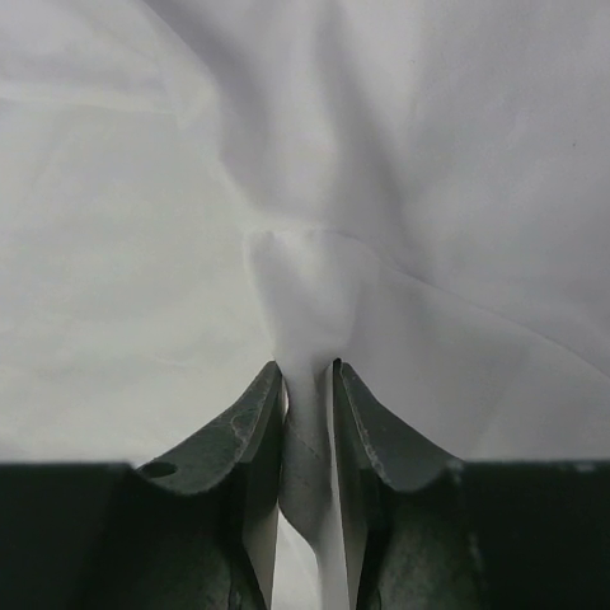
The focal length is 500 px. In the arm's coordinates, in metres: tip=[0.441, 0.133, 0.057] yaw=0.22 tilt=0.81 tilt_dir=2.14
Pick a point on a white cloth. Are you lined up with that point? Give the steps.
White cloth: at (470, 189)
Spot straight below the gripper: (307, 375)
Offset right in the picture ≈ 0.044 m
Offset up in the picture ≈ 0.057 m
Picture right, in the arm's axes = (cos(yaw), sin(yaw)) = (cos(0.22), sin(0.22)) = (0.976, 0.218)
Picture up, in the arm's axes = (-sin(yaw), cos(yaw)) = (-0.218, 0.976)
Move = offset right × picture right + offset up × picture up = 0.044 × (0.976, 0.218) + 0.057 × (-0.218, 0.976) = (0.031, 0.065) m
Goal = tip + move = (0.441, 0.133) + (0.031, 0.065) = (0.472, 0.198) m
Distance to move = √(0.031² + 0.065²) = 0.072 m
Lined up (within 0.02 m)? 0.072 ≥ 0.02, so no
